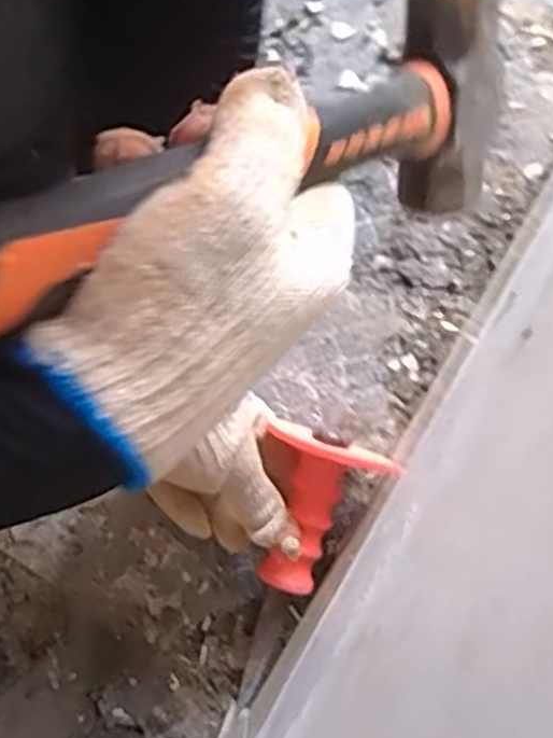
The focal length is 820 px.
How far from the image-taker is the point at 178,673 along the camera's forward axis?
0.521m

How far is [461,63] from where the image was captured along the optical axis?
34.3cm

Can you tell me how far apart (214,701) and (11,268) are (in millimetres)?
381

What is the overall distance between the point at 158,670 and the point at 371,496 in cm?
17.5

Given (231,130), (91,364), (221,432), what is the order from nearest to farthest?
(91,364) < (231,130) < (221,432)

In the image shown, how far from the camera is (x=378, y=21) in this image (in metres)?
0.597

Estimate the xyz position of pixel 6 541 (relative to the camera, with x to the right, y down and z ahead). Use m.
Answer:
(-0.175, 0.111, 0.530)

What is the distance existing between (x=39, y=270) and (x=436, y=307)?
1.244 ft

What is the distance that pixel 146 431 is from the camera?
23.0 cm

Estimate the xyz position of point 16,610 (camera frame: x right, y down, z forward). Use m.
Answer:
(-0.167, 0.155, 0.526)

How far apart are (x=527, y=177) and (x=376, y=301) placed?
0.143 m

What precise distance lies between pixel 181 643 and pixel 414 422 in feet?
0.685

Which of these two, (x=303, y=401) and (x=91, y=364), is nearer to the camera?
(x=91, y=364)

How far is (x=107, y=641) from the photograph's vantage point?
0.523 m

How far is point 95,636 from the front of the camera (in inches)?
20.63

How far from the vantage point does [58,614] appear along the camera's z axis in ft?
1.724

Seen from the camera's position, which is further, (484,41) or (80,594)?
(80,594)

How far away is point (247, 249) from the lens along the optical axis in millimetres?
232

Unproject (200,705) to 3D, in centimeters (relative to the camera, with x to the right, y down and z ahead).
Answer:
(-4.8, 21.1, 51.8)

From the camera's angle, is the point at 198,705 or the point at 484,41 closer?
the point at 484,41

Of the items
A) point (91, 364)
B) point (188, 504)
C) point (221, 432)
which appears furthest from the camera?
point (188, 504)

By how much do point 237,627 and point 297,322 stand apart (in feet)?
1.067

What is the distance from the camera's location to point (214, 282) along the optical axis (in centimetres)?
22.9
